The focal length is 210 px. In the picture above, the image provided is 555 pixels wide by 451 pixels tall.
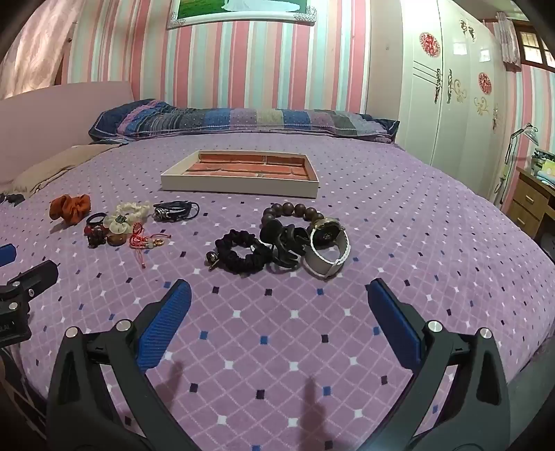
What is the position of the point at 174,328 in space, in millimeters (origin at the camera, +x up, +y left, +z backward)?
(-51, 49, -85)

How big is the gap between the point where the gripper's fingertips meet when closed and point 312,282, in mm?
101

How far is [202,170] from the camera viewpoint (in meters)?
0.536

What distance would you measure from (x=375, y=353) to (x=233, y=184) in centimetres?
36.5

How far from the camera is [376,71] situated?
4.531ft

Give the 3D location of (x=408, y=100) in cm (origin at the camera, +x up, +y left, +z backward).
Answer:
(85.2, -93.0, -113.1)

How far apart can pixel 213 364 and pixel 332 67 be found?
6.910ft

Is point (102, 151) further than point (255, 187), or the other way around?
point (102, 151)

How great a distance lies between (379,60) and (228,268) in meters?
1.999

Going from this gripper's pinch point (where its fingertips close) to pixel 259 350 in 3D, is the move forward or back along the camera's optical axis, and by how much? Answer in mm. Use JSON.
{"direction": "forward", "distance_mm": 28}

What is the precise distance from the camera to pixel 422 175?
25.87 inches

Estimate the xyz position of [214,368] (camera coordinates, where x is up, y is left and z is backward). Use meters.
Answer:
(-0.120, 0.051, -0.139)

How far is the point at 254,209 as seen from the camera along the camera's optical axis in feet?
1.175

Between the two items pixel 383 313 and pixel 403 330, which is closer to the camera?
pixel 403 330

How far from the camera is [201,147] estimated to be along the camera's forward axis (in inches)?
30.85

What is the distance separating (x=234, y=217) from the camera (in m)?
0.329

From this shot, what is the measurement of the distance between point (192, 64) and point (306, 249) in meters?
2.050

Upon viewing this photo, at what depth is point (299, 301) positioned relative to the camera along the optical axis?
0.649 feet

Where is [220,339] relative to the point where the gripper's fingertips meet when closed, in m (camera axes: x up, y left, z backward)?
(-0.066, 0.050, -0.032)

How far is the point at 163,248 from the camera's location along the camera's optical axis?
9.86 inches

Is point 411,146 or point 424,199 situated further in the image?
point 411,146

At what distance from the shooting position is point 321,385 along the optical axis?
13.1cm

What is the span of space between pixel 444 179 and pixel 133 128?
179.5cm

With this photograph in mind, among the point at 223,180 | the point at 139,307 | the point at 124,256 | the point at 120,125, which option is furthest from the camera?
the point at 120,125

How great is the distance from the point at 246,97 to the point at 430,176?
160.6cm

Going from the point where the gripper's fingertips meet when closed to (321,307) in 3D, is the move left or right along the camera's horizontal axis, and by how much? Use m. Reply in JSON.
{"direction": "right", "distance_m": 0.041}

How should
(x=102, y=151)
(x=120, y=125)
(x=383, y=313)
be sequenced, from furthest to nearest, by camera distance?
(x=120, y=125), (x=102, y=151), (x=383, y=313)
